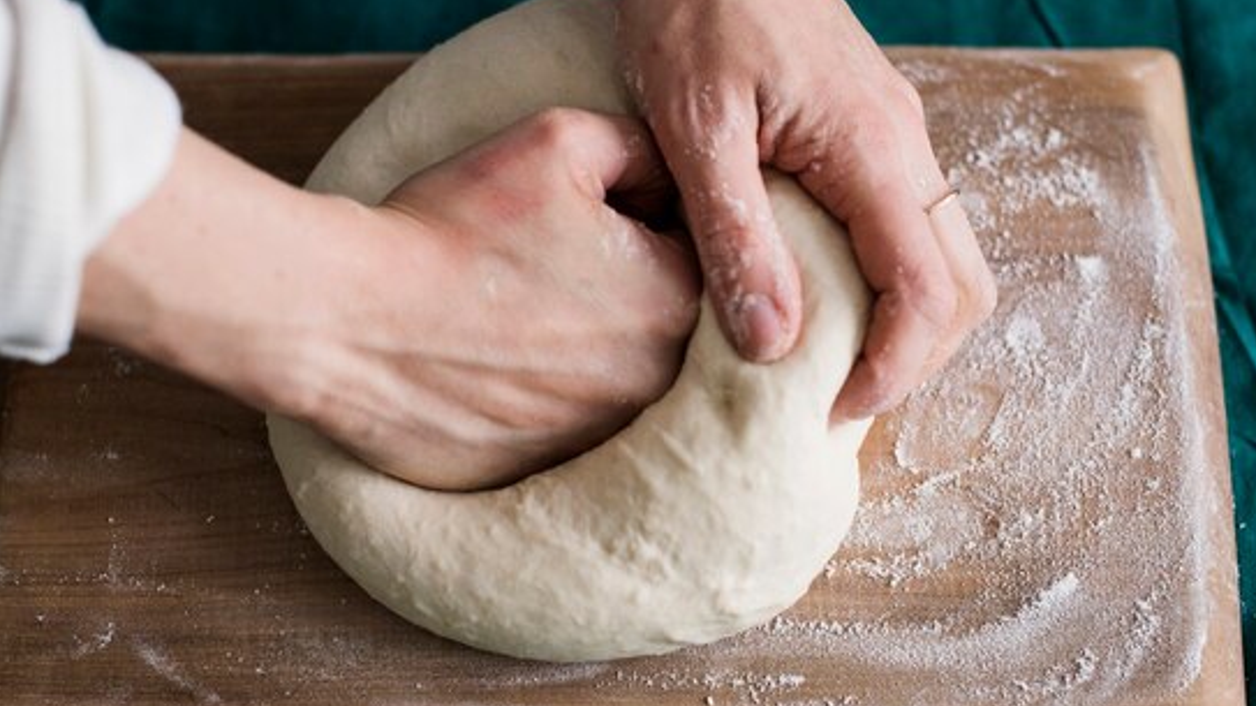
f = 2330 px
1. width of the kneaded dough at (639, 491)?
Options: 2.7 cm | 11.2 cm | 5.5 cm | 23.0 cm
23.0 cm
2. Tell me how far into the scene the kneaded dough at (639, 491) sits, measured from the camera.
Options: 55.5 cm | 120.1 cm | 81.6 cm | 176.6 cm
81.6 cm
